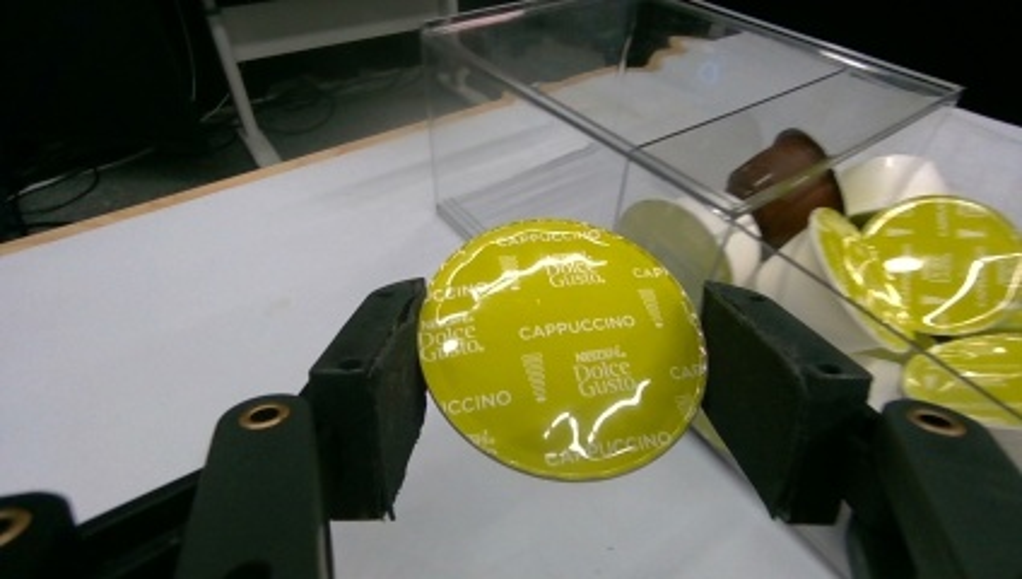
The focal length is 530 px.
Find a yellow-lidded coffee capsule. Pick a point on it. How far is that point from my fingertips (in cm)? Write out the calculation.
Where the fingertips would meet: pixel (555, 324), depth ≈ 11.4 cm
Yellow-lidded coffee capsule: pixel (562, 353), depth ≈ 9.3 cm
Ahead = object depth - fingertip depth = 9.3 - 11.4 = -2.1 cm
Right of the fingertips ≈ 0.0 cm
Down from the fingertips ≈ 0.4 cm
Straight-line distance = sqrt(ahead^2 + right^2 + down^2) = sqrt((-2.1)^2 + 0.0^2 + 0.4^2) = 2.1 cm
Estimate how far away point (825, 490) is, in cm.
7.3
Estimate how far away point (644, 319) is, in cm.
9.6
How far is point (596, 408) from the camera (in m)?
0.090
